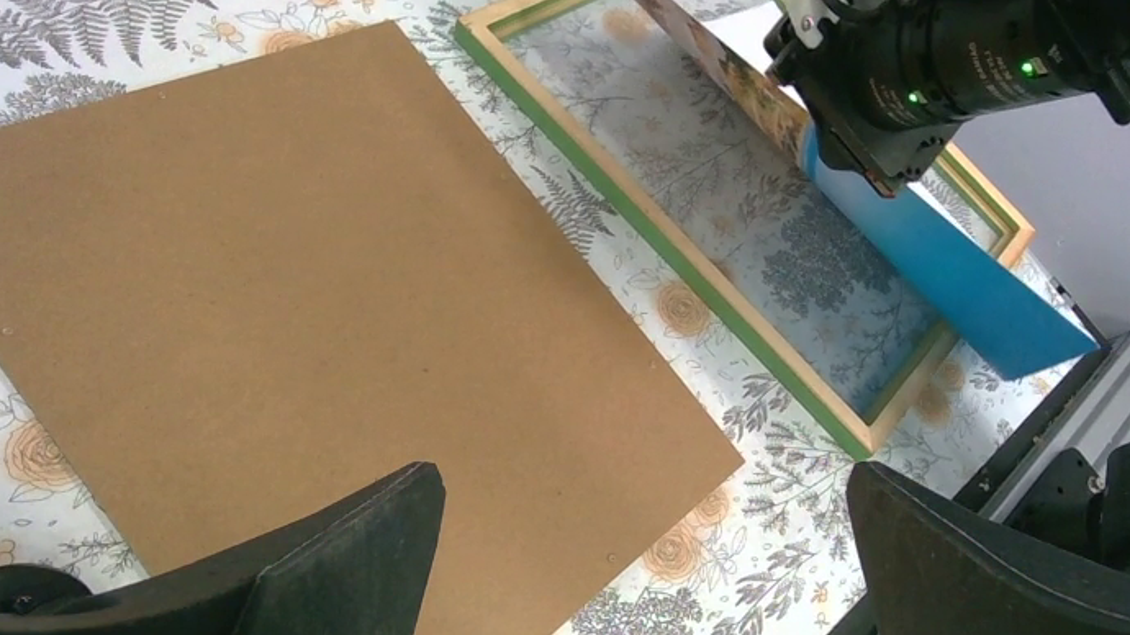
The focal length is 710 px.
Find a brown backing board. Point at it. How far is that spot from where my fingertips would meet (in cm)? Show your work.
Where the fingertips would meet: at (648, 469), depth ~ 14.9 cm
Brown backing board: at (285, 303), depth ~ 40.7 cm
Forward = object depth - fingertip depth = 40.7 - 14.9 = 25.8 cm
Right of the fingertips ~ -21.5 cm
Down from the fingertips ~ -6.4 cm
Distance = sqrt(forward**2 + right**2 + down**2) = sqrt(25.8**2 + (-21.5)**2 + (-6.4)**2) = 34.2 cm
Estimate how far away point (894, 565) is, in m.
0.121
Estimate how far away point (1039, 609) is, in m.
0.077
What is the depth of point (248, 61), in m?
0.455
